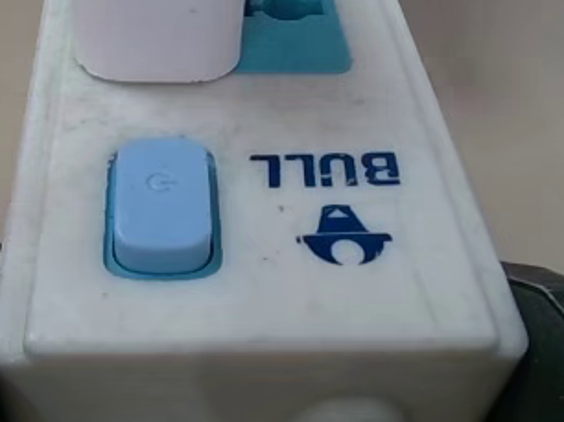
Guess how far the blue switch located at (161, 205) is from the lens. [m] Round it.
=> 0.08
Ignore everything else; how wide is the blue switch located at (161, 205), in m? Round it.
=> 0.01
